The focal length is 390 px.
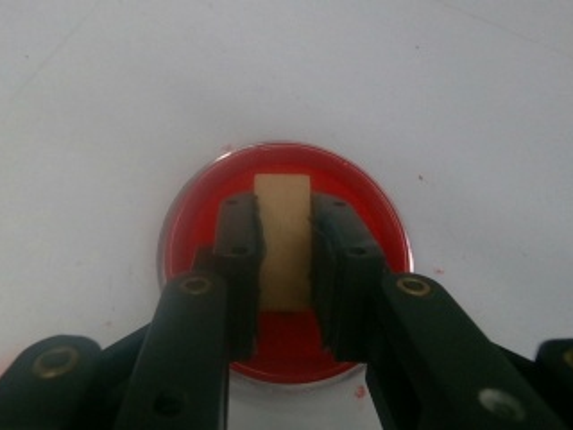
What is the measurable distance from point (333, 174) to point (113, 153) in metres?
0.08

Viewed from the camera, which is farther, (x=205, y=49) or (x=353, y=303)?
(x=205, y=49)

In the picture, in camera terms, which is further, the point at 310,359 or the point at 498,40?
the point at 498,40

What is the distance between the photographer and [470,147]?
15.9 cm

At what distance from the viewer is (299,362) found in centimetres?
10.9

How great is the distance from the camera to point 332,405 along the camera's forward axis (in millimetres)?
122

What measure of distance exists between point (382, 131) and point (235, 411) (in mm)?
114

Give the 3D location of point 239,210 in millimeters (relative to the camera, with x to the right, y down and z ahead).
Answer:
(-12, -1, 95)

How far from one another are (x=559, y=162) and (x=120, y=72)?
17.7 centimetres

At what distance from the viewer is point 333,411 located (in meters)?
0.12

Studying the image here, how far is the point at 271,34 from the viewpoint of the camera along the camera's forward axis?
0.17 metres

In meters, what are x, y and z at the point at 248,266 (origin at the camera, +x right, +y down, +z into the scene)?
(-0.008, 0.010, 0.079)

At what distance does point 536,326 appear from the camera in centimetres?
13.9

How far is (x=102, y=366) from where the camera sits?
0.06 metres

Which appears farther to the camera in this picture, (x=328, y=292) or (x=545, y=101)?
(x=545, y=101)

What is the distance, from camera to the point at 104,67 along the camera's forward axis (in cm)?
15.0

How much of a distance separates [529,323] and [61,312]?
15.6cm

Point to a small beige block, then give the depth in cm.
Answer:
(283, 239), 9.9 cm
